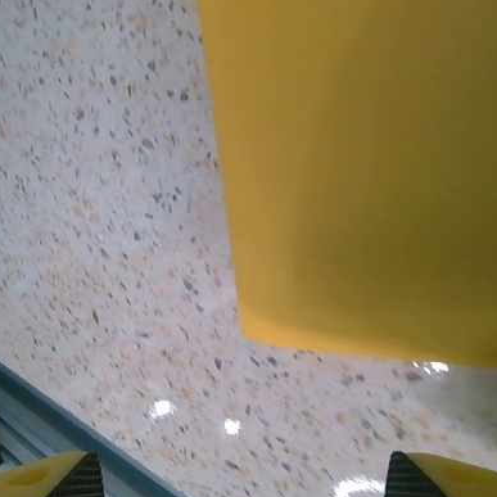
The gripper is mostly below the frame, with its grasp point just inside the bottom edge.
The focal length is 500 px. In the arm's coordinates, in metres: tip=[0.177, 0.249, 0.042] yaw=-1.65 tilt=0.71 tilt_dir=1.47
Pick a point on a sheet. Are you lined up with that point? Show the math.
Sheet: pixel (428, 157)
Spot straight below the gripper: (346, 384)
Offset right in the picture ~ 0.013 m
Offset up in the picture ~ 0.055 m
Picture right, in the arm's axes = (cos(yaw), sin(yaw)) = (cos(-1.65), sin(-1.65)) = (-0.079, -0.997)
Picture up, in the arm's axes = (-sin(yaw), cos(yaw)) = (0.997, -0.079)
Move = offset right * picture right + offset up * picture up = 0.013 * (-0.079, -0.997) + 0.055 * (0.997, -0.079) = (0.054, -0.017) m
Goal = tip + move = (0.177, 0.249) + (0.054, -0.017) = (0.231, 0.232) m
Length of the move = sqrt(0.054**2 + (-0.017)**2) = 0.057 m
Lined up (within 0.02 m)? 0.057 >= 0.02, so no
